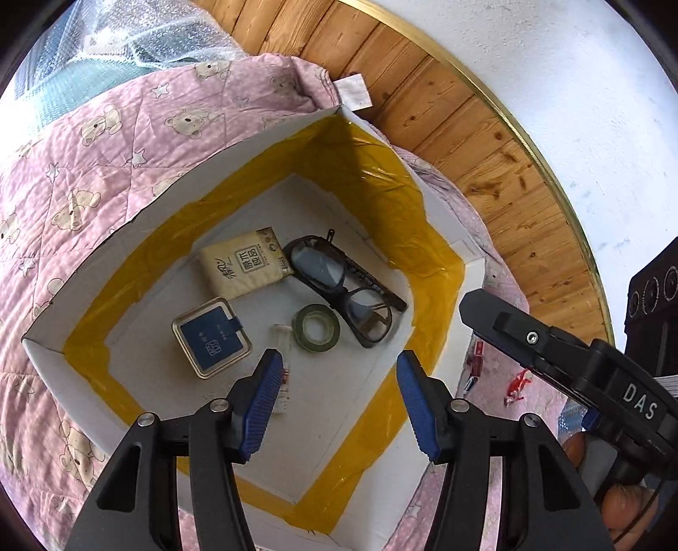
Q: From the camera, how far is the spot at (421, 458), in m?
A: 0.136 m.
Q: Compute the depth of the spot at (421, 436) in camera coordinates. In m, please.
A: Looks like 0.076 m.
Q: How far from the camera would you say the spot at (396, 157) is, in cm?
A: It's 22.8 cm away.
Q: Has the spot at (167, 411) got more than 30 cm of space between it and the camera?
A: no
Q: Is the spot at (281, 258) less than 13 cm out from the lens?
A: no
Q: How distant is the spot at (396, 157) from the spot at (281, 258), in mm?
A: Roughly 148 mm.
